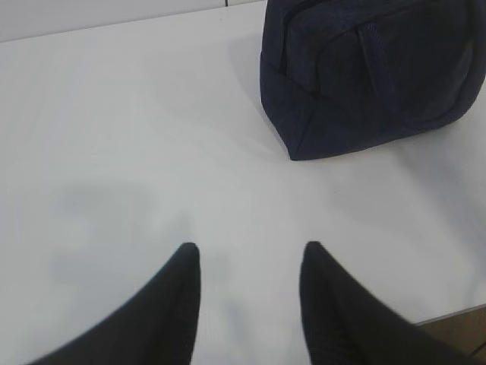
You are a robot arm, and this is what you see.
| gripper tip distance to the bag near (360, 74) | 0.258 m. |
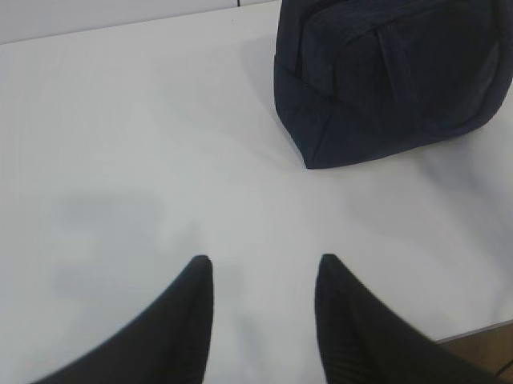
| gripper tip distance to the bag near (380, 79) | 0.258 m. |
